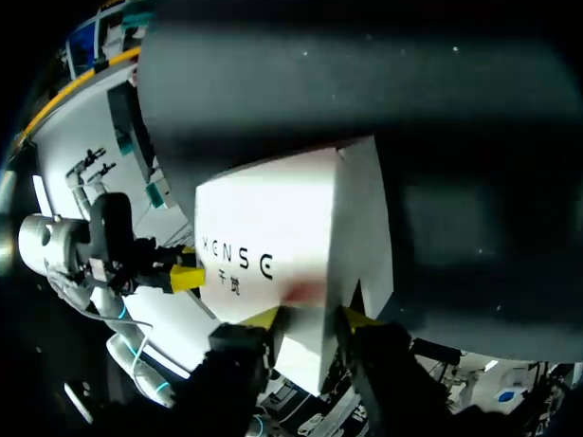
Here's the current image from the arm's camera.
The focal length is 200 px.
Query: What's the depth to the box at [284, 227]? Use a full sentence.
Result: Relative to the camera, the box at [284, 227] sits at a depth of 0.107 meters.
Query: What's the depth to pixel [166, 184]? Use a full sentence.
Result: Relative to the camera, pixel [166, 184] sits at a depth of 2.357 meters.
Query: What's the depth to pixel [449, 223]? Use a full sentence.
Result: Relative to the camera, pixel [449, 223] sits at a depth of 0.094 meters.
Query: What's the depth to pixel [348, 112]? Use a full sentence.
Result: Relative to the camera, pixel [348, 112] sits at a depth of 0.107 meters.
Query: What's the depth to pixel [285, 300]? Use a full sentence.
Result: Relative to the camera, pixel [285, 300] sits at a depth of 0.108 meters.
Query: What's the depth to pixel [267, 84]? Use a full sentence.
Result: Relative to the camera, pixel [267, 84] sits at a depth of 0.133 meters.
